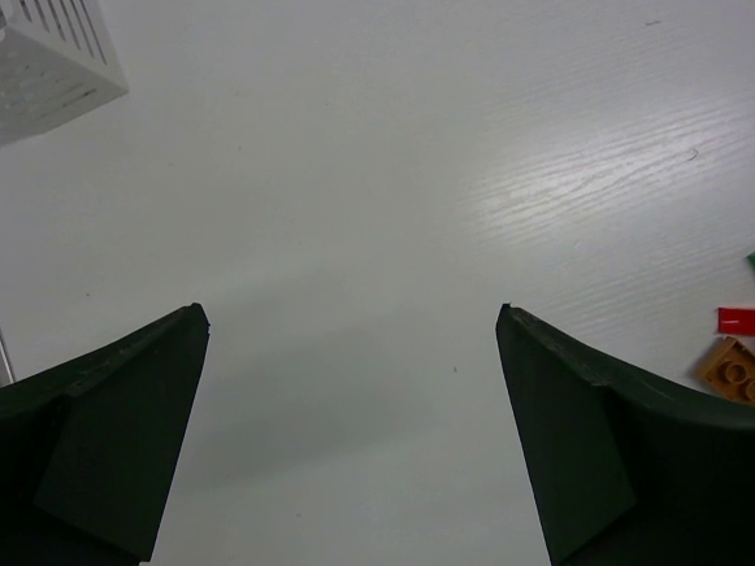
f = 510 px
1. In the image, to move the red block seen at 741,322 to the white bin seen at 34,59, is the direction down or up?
up
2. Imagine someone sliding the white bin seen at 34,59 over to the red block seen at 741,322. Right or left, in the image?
right
